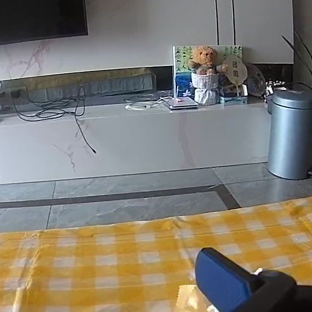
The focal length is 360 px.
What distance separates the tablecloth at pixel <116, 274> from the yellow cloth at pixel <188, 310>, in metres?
0.124 metres
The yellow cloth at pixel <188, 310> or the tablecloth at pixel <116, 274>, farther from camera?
the tablecloth
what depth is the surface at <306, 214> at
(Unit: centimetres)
61.3 centimetres
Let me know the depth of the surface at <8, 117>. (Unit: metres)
1.679 metres
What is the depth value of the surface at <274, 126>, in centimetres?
169.7 centimetres
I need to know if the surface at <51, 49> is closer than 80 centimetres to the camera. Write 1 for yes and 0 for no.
0
